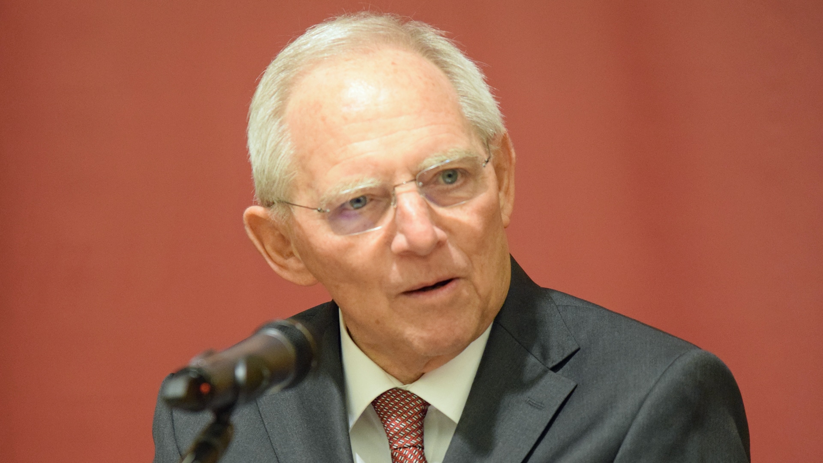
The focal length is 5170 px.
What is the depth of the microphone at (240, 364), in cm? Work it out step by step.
Edge pixels: (166, 403), (312, 335)
Actual size across the line of sight: about 10.0 cm
Size in pixels = sqrt((312 - 166)^2 + (403 - 335)^2) = 161 px
Distance from the camera = focal length * actual size / size in pixels = 5170 * 10.0 / 161 = 321.1 cm
